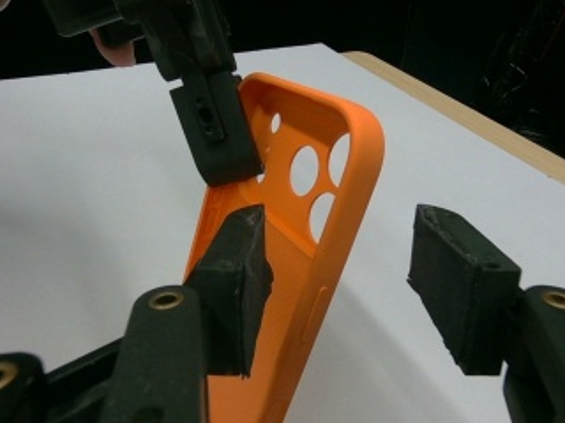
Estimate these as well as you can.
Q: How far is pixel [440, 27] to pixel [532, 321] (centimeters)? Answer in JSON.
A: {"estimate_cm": 167.2}
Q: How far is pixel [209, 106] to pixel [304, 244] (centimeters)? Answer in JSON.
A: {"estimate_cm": 5.8}
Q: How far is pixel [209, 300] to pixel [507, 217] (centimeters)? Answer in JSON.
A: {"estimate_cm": 32.8}
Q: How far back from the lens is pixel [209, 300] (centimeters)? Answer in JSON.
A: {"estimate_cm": 6.9}
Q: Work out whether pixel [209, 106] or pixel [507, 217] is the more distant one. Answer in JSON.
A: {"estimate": "pixel [507, 217]"}
